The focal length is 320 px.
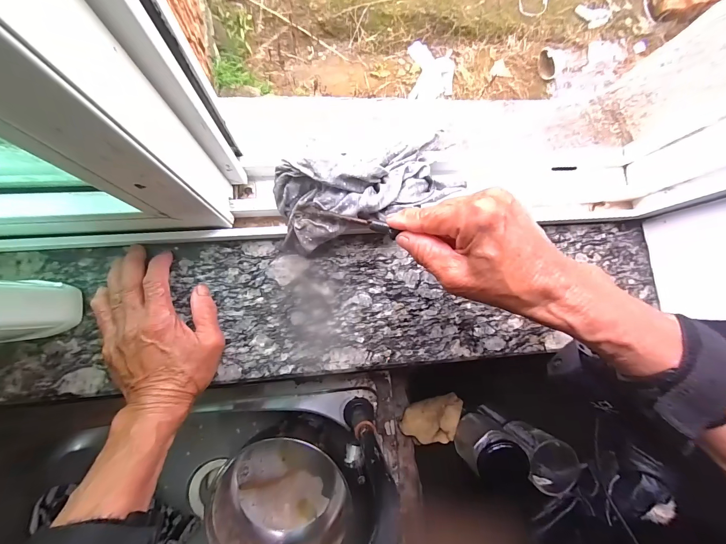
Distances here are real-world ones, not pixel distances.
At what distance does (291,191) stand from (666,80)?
16.82 inches

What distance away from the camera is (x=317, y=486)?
0.564 metres

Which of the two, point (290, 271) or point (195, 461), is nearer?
point (290, 271)

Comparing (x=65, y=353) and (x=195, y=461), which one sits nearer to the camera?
(x=65, y=353)

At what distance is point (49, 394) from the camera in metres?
0.287

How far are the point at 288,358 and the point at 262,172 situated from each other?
0.646 ft

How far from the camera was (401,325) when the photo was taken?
326 millimetres

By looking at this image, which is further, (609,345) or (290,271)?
(290,271)

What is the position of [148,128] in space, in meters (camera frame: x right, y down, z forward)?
(-0.113, -0.076, 0.167)

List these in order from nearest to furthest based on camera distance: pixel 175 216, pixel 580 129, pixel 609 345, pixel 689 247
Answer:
pixel 609 345, pixel 175 216, pixel 689 247, pixel 580 129

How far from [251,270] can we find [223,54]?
2.617 metres

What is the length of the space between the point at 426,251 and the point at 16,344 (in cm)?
37.3

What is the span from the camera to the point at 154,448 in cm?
24.0

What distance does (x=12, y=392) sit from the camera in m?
0.282

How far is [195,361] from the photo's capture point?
0.898 feet

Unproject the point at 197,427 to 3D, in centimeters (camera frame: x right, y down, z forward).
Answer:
(-29.3, 27.4, 55.9)

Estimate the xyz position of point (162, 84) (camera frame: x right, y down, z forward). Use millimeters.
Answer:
(-110, -103, 174)

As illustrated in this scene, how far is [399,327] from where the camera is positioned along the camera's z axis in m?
0.325

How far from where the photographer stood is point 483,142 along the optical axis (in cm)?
39.7

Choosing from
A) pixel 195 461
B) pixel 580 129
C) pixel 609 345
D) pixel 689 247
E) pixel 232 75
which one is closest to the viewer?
pixel 609 345

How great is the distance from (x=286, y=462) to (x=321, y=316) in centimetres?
40.0

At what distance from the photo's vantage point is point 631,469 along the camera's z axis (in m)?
0.443

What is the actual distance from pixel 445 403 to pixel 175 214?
397mm
